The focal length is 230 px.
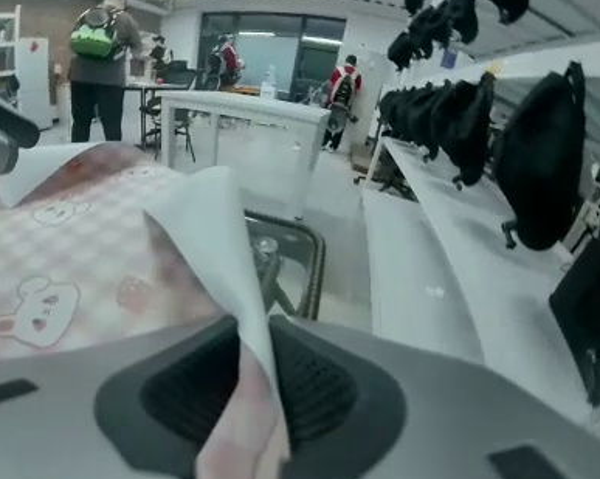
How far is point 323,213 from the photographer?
5.987 ft

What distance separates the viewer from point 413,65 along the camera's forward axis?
3.691 ft

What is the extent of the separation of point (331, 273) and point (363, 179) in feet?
5.233

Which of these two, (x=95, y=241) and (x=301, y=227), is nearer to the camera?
(x=95, y=241)

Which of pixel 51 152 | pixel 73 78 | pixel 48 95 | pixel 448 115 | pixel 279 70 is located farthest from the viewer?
pixel 279 70

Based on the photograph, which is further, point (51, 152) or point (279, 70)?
point (279, 70)

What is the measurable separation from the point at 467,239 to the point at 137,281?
64.3 cm

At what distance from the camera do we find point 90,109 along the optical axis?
44.11 inches

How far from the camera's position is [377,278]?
106.3cm

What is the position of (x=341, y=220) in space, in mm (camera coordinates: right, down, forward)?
(320, -138, 1790)

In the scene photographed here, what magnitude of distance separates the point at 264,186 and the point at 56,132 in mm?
3104

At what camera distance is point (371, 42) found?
316.3 centimetres

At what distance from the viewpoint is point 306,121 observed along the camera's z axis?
84.2 cm

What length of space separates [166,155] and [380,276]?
122.4 cm

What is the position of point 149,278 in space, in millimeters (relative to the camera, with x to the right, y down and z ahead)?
(-148, 44, 204)

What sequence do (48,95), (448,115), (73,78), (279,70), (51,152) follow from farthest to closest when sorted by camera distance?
(279,70), (48,95), (73,78), (448,115), (51,152)

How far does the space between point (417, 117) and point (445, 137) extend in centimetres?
23.7

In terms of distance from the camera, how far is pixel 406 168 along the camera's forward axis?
37.84 inches

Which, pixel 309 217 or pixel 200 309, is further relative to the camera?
pixel 309 217

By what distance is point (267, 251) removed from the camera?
290 mm

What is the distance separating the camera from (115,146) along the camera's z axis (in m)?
0.333

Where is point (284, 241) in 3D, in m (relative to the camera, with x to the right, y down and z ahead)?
(-0.020, 0.002, 0.315)

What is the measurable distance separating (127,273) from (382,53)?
464.9 centimetres
